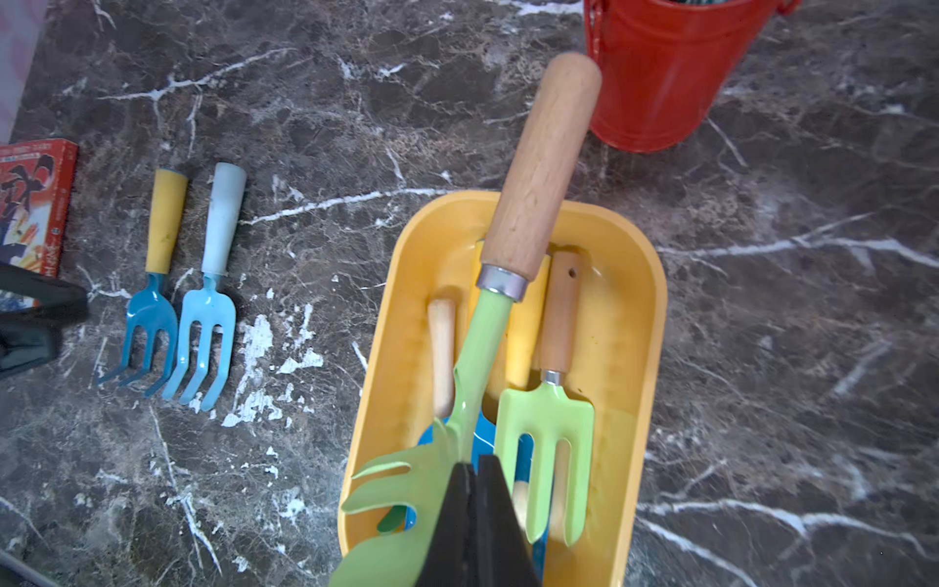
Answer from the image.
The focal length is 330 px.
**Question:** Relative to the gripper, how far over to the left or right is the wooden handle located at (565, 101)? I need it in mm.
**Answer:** 31 millimeters to the right.

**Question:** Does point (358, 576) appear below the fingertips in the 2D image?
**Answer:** Yes.

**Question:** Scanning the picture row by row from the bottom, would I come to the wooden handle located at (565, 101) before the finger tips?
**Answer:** No.

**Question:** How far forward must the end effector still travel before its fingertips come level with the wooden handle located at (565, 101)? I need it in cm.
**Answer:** 7.5 centimeters.

